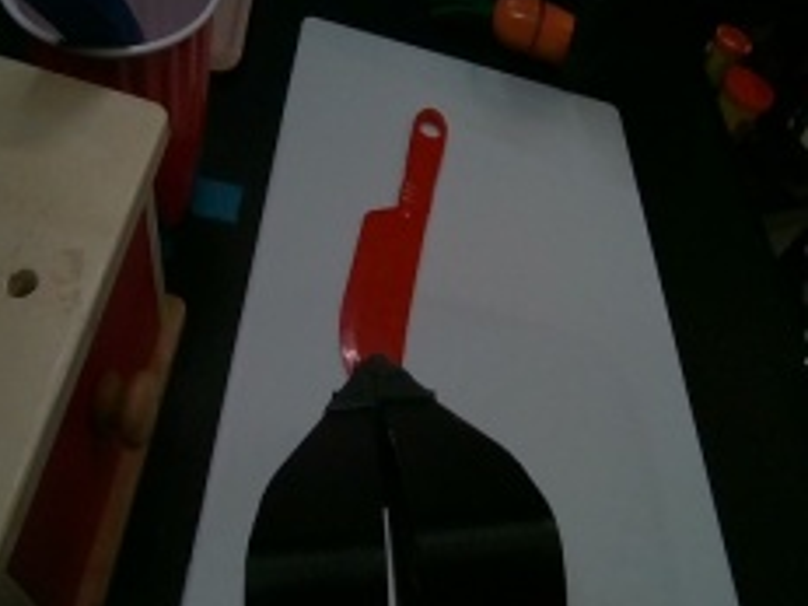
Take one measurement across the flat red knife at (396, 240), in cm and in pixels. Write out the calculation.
Real span ≈ 3.7 cm
Edges: (362, 234), (421, 245)
Span in pixels = √((421 - 362)² + (245 - 234)²) = 60 px
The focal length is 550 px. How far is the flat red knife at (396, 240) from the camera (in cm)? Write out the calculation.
Depth = focal length × real span / span in pixels = 550 × 3.7 / 60 = 33.9 cm
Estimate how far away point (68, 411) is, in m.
0.18
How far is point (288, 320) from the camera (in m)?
0.31
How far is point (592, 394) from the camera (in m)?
0.33
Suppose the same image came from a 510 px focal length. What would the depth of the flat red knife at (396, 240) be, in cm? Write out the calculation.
Depth = focal length × real span / span in pixels = 510 × 3.7 / 60 = 31.4 cm
